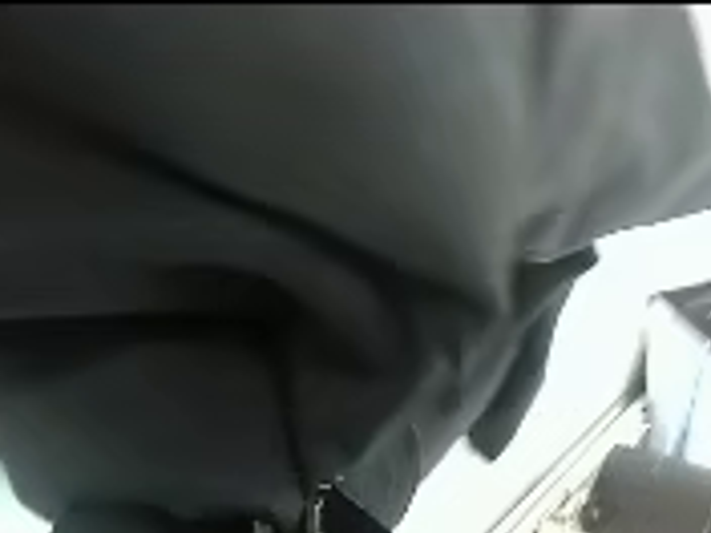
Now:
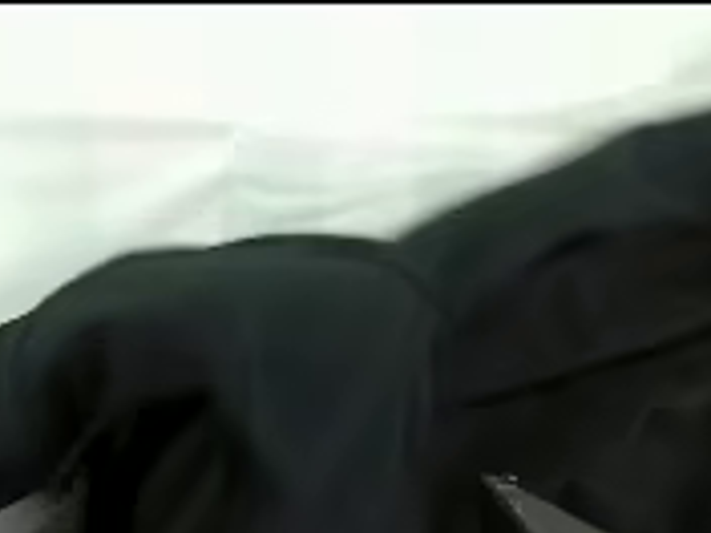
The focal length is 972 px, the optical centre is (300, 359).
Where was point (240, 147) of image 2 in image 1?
out of view
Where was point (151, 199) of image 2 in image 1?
out of view
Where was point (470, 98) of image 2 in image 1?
out of view
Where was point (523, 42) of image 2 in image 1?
out of view
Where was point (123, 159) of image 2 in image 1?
out of view
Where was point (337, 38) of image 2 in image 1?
out of view
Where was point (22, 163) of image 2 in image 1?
out of view
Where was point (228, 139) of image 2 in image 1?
out of view
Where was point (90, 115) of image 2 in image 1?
out of view
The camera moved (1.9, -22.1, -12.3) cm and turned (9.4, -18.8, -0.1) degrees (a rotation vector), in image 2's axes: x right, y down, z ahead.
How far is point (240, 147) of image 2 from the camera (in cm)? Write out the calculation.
Match in image 1: out of view, so can't triangulate
Estimated depth: about 28.0 cm
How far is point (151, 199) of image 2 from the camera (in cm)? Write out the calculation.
Match in image 1: out of view, so can't triangulate
Estimated depth: about 26.4 cm
